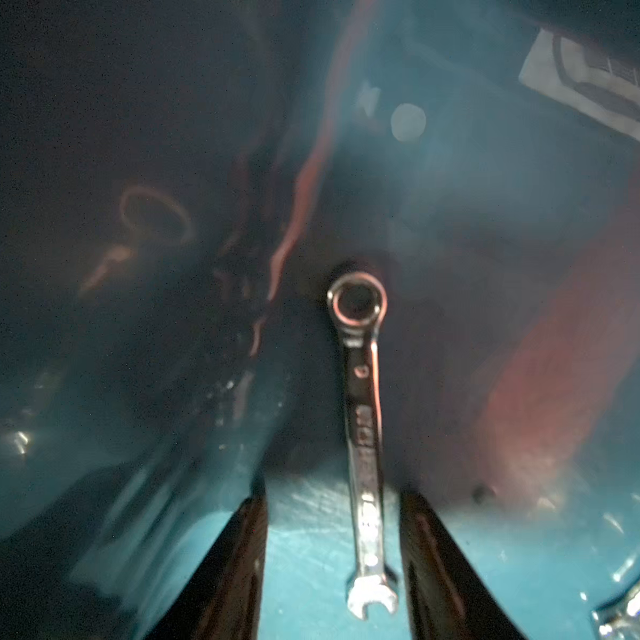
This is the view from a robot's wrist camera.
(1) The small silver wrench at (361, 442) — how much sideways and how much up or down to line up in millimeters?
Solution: Approximately 7 mm right and 24 mm up.
